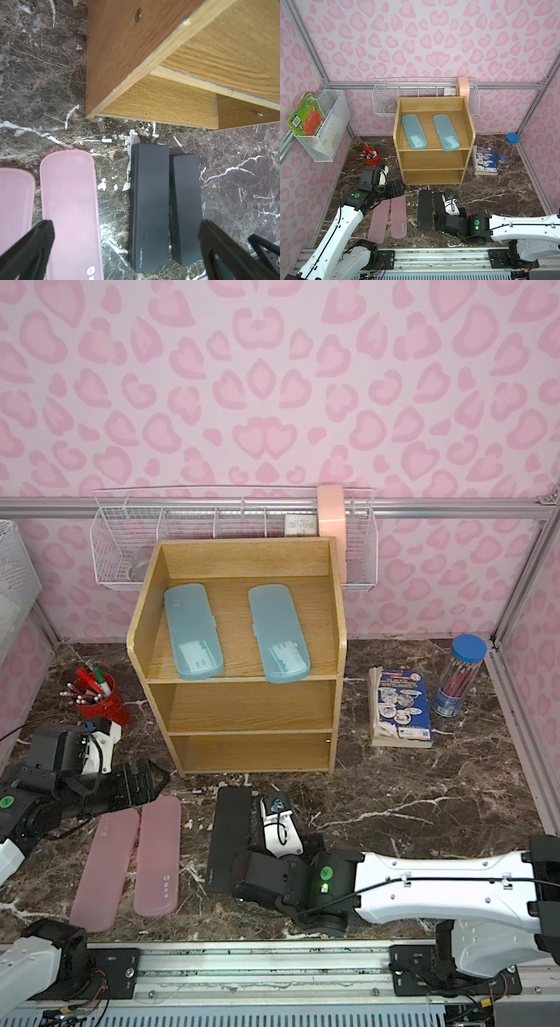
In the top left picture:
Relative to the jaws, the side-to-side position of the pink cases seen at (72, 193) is 75 mm left.
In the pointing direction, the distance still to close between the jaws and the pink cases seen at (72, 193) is 101 mm.
